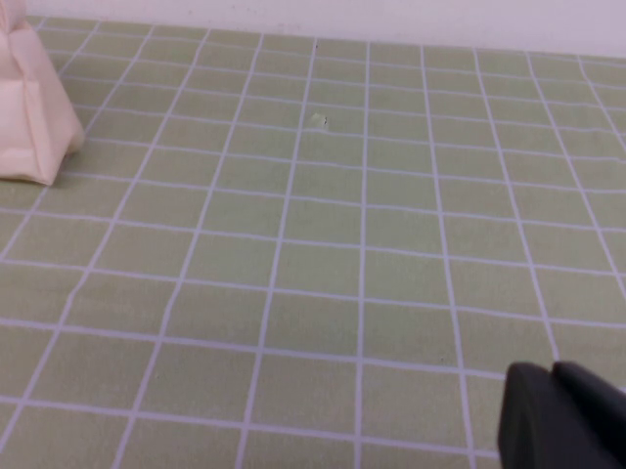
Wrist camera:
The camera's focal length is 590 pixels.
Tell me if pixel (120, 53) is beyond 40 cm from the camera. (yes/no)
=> yes
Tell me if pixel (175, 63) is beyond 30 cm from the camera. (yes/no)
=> yes
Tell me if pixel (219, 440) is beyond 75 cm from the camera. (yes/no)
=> no
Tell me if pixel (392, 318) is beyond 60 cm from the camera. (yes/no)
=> no
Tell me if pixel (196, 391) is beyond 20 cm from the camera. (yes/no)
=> yes
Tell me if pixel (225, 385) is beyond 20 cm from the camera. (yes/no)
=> yes
